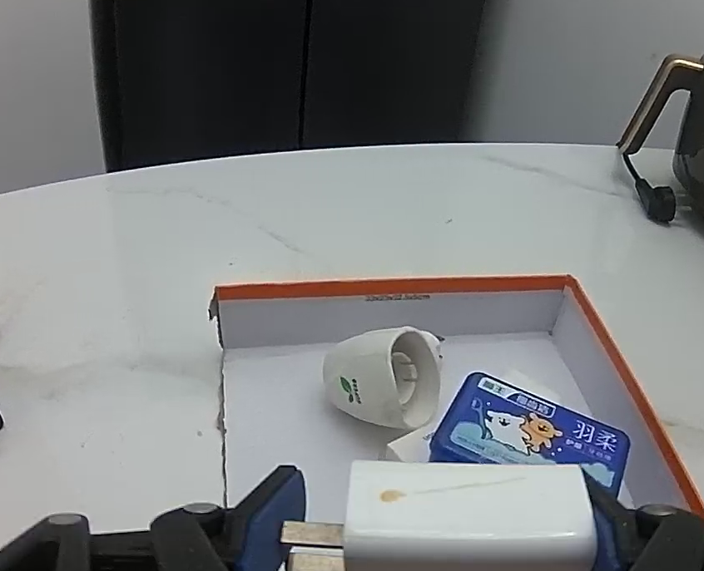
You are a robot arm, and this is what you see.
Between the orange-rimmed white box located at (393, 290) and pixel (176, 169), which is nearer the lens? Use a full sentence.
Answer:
Between pixel (176, 169) and the orange-rimmed white box located at (393, 290), the one more in the foreground is the orange-rimmed white box located at (393, 290).
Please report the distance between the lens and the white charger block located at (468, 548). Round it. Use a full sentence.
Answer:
From the lens, the white charger block located at (468, 548) is about 4 inches away.
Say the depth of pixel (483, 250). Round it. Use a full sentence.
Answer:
Looking through the camera, pixel (483, 250) is about 19 inches away.
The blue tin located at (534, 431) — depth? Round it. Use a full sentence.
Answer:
The blue tin located at (534, 431) has a depth from the camera of 11 inches.
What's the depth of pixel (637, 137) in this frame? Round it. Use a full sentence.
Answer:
The range from the camera to pixel (637, 137) is 23 inches.
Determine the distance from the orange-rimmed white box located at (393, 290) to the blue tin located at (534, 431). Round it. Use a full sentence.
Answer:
The Euclidean distance from the orange-rimmed white box located at (393, 290) to the blue tin located at (534, 431) measures 5 inches.
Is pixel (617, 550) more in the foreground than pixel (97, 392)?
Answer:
Yes.
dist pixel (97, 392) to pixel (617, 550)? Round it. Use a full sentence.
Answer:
The direct distance between pixel (97, 392) and pixel (617, 550) works out to 13 inches.
